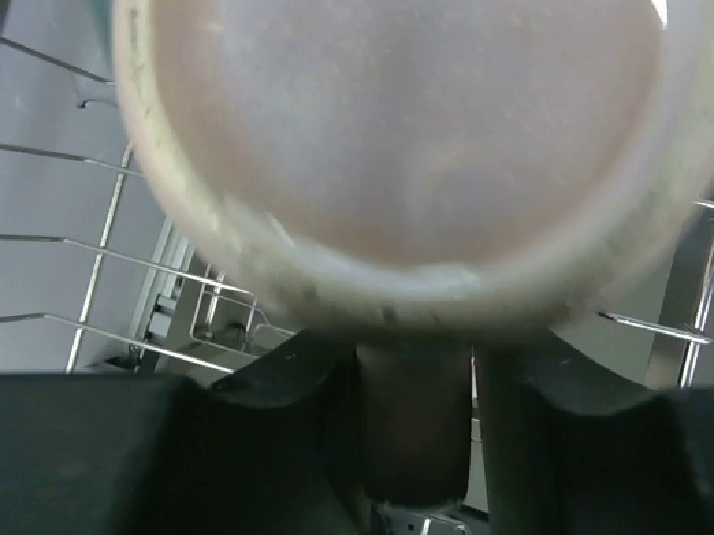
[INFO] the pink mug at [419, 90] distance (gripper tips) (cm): 7
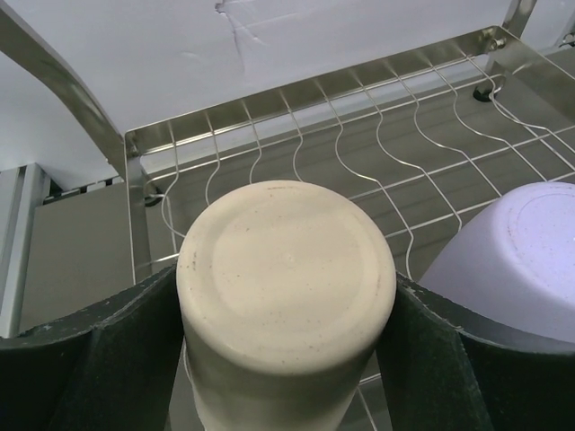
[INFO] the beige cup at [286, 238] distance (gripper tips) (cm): 4
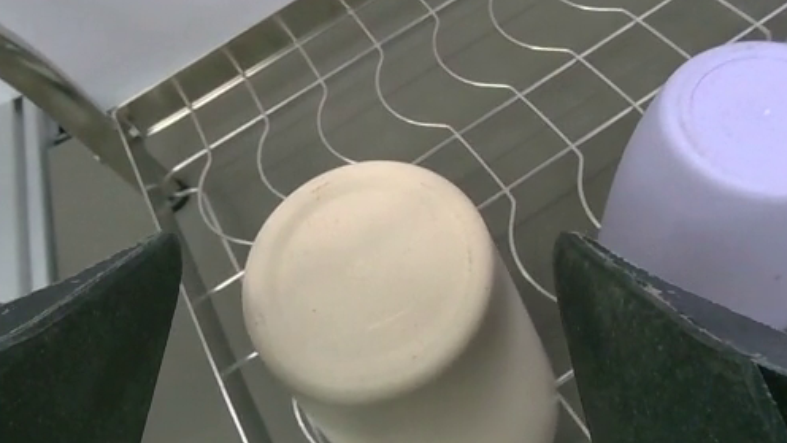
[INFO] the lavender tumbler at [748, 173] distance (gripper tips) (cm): 10
